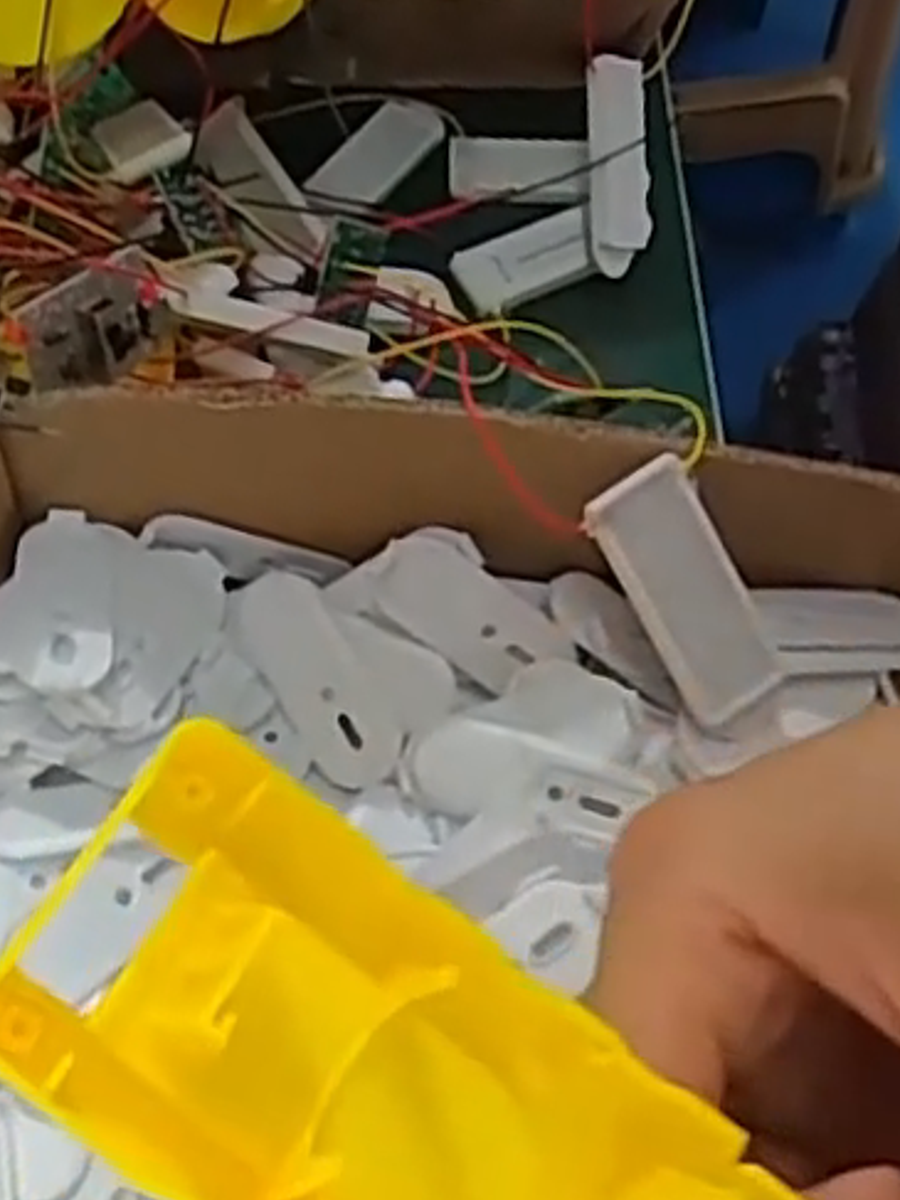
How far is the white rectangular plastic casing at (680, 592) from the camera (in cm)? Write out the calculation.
Edges: (624, 480), (753, 709)
Actual size ≈ 5.1 cm
Apparent size = √((753 − 624)² + (709 − 480)²) = 263 px
Focal length ≈ 1450 px
Distance from the camera = focal length × actual size / apparent size = 1450 × 5.1 / 263 = 28.1 cm
